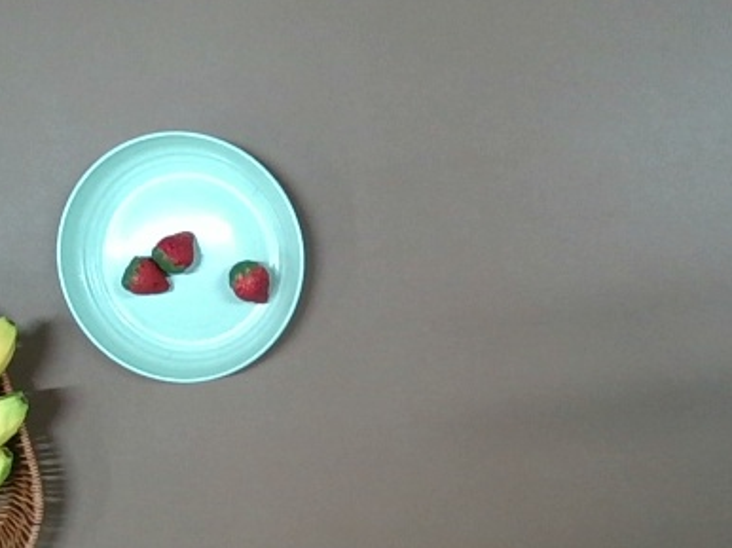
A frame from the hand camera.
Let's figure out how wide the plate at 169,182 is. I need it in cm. 19.8 cm
